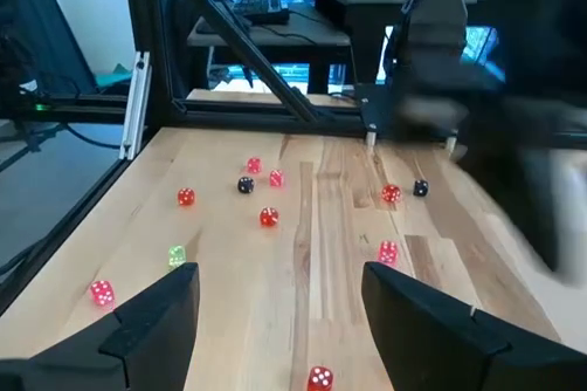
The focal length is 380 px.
Am I, at my fingertips, closer than 10 cm to the green die located at (177, 253)?
No.
distance gripper fingertips→the pink die located at (275, 176), in cm? Use a full sentence.
The gap between the jaw tips and the pink die located at (275, 176) is about 32.6 cm.
Are my fingertips within 21 cm of the black die located at (247, 182)?
No.
